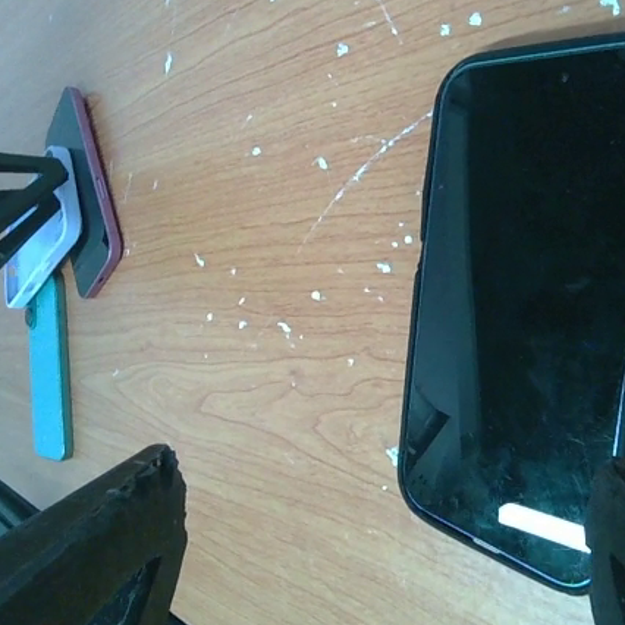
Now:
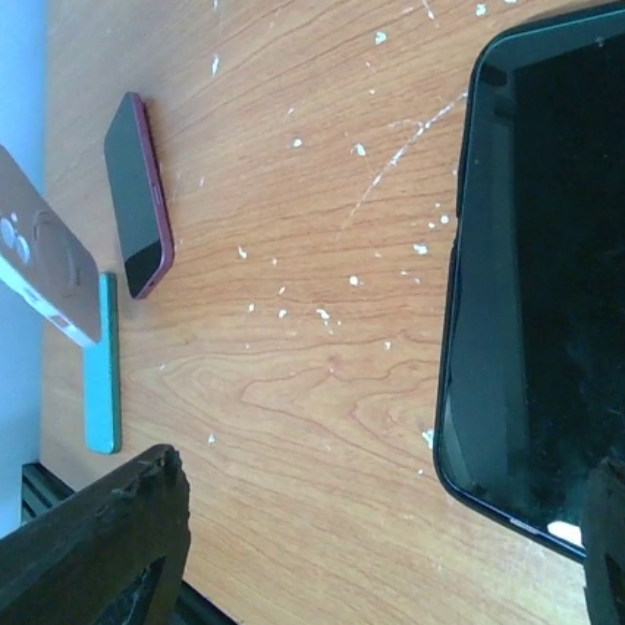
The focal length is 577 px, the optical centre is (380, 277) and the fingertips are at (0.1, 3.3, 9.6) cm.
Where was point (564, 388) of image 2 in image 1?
[526, 415]
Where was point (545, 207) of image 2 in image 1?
[508, 236]
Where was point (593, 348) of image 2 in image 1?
[555, 378]
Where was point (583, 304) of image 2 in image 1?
[545, 335]
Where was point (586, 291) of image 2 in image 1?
[548, 322]
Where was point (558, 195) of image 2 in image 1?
[521, 225]
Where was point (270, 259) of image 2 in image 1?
[229, 268]
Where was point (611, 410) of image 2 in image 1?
[572, 438]
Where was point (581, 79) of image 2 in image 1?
[545, 113]
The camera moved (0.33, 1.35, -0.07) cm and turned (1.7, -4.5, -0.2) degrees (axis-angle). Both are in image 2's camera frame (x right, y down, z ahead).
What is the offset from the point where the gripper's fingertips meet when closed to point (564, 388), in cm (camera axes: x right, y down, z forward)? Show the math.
Same point in image 1: (526, 415)
Lens distortion: small
Corrected for the turn = (526, 415) rotated by (-1.7, 4.5, 0.2) degrees = (576, 437)
Disparity in y = 437 − 388 = 49 px
Pixels from centre = 437 − 277 = 160 px
Depth = (focal length × move down − pixels from centre × move ahead) ÷ disparity = (577 × 1.35 − 160 × (-0.07)) ÷ 49 = (778.95 − (-11.2)) ÷ 49 = 790.15 ÷ 49 = 16.1 cm
Right of the camera = (x − centre x) × depth ÷ focal length = (564 − 380) × 16.1 ÷ 577 = 5.1 cm
Down from the camera = (y − centre y) × depth ÷ focal length = (388 − 277) × 16.1 ÷ 577 = 3.1 cm
Offset = (right, down, depth) − fingertips = (5.1, 3.1, 16.1) − (0.1, 3.3, 9.6) = (5.0, -0.2, 6.5) cm
Would the fingertips close on that exact spot? no
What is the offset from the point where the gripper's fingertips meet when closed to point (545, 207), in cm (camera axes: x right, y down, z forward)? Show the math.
Same point in image 1: (508, 236)
Lens distortion: small
Corrected for the turn = (508, 236) rotated by (-1.7, 4.5, 0.2) degrees = (556, 253)
Disparity in y = 253 − 207 = 46 px
Pixels from centre = 253 − 277 = -24 px
Depth = (focal length × move down − pixels from centre × move ahead) ÷ disparity = (577 × 1.35 − (-24) × (-0.07)) ÷ 46 = (778.95 − 1.68) ÷ 46 = 777.27 ÷ 46 = 16.9 cm
Right of the camera = (x − centre x) × depth ÷ focal length = (545 − 380) × 16.9 ÷ 577 = 4.8 cm
Down from the camera = (y − centre y) × depth ÷ focal length = (207 − 277) × 16.9 ÷ 577 = -2.1 cm
Offset = (right, down, depth) − fingertips = (4.8, -2.1, 16.9) − (0.1, 3.3, 9.6) = (4.7, -5.4, 7.3) cm
Would the fingertips close on that exact spot? no
